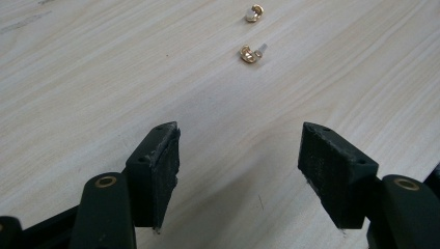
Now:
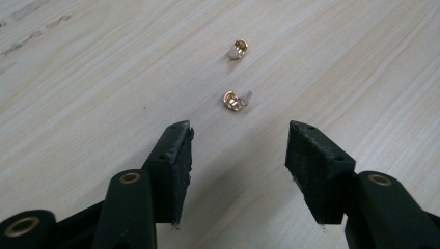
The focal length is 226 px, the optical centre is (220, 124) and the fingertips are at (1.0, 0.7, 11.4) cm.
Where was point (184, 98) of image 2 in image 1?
[203, 49]
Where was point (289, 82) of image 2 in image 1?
[299, 44]
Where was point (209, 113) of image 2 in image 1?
[225, 64]
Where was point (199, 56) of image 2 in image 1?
[219, 18]
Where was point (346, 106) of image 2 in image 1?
[350, 67]
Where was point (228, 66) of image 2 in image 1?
[244, 28]
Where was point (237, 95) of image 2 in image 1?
[252, 50]
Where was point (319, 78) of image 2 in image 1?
[326, 43]
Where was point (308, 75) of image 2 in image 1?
[316, 40]
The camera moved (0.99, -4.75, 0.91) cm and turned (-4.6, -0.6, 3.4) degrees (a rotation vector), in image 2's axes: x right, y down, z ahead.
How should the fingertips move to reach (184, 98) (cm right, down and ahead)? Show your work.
Match in image 1: (203, 49)
Lens distortion: small
Corrected for the turn = (203, 49) rotated by (4.6, 0.6, -3.4) degrees = (200, 29)
Parallax in y = 29 − 98 = -69 px
Pixels from centre = 29 − 124 = -95 px
Depth = (focal length × move down − pixels from centre × move ahead) / parallax = (226 × (-4.75) − (-95) × 0.91) / (-69) = (-1073.5 − (-86.45)) / (-69) = -987.05 / (-69) = 14.3 cm
Right of the camera = (x − centre x) × depth / focal length = (184 − 220) × 14.3 / 226 = -2.3 cm
Down from the camera = (y − centre y) × depth / focal length = (98 − 124) × 14.3 / 226 = -1.6 cm
Offset = (right, down, depth) − fingertips = (-2.3, -1.6, 14.3) − (1.0, 0.7, 11.4) = (-3.3, -2.3, 2.9) cm
Between the fingers? no
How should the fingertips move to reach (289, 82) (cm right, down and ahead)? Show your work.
Match in image 1: (299, 44)
Lens distortion: small
Corrected for the turn = (299, 44) rotated by (4.6, 0.6, -3.4) degrees = (299, 18)
Parallax in y = 18 − 82 = -64 px
Pixels from centre = 18 − 124 = -106 px
Depth = (focal length × move down − pixels from centre × move ahead) / parallax = (226 × (-4.75) − (-106) × 0.91) / (-64) = (-1073.5 − (-96.46)) / (-64) = -977.04 / (-64) = 15.3 cm
Right of the camera = (x − centre x) × depth / focal length = (289 − 220) × 15.3 / 226 = 4.7 cm
Down from the camera = (y − centre y) × depth / focal length = (82 − 124) × 15.3 / 226 = -2.8 cm
Offset = (right, down, depth) − fingertips = (4.7, -2.8, 15.3) − (1.0, 0.7, 11.4) = (3.7, -3.5, 3.9) cm
Between the fingers? no
